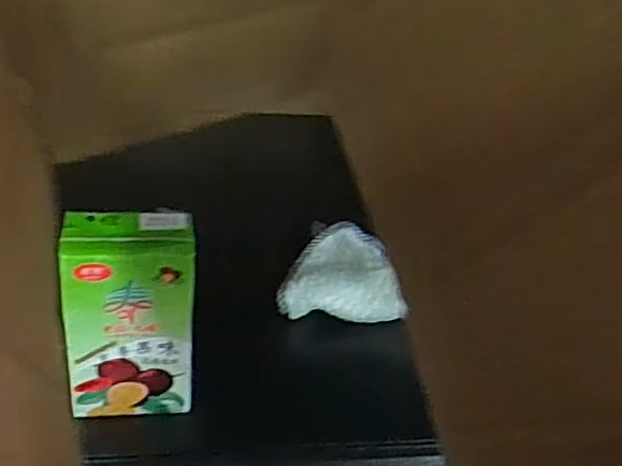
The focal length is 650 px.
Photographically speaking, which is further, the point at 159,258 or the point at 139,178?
the point at 139,178

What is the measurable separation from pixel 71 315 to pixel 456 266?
202 millimetres

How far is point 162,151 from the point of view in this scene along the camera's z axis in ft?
1.51

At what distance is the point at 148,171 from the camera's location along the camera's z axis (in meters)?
0.46

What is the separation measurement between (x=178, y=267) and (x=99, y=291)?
0.133ft

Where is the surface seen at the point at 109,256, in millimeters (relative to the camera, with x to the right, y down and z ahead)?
(-94, 11, 298)

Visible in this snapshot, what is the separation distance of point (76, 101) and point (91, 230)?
126 millimetres

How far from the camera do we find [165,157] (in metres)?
0.46

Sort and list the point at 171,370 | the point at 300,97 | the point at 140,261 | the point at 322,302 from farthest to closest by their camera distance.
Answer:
1. the point at 322,302
2. the point at 171,370
3. the point at 140,261
4. the point at 300,97

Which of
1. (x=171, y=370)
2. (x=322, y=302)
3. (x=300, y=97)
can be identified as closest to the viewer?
(x=300, y=97)

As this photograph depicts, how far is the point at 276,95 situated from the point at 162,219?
117mm

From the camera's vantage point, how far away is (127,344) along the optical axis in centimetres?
33.0

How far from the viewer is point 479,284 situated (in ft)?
0.61

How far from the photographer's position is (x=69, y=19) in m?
0.16

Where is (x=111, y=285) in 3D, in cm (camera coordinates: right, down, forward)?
(-9.7, 2.5, 31.0)

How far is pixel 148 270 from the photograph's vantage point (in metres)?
0.31

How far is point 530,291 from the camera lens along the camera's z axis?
166 millimetres

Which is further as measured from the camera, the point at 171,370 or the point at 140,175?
the point at 140,175

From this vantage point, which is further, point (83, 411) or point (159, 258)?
point (83, 411)

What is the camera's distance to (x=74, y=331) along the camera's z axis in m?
0.32

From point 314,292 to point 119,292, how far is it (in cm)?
15.1

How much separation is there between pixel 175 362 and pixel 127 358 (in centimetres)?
2.5

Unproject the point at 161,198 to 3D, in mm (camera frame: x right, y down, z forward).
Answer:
(-108, -25, 467)
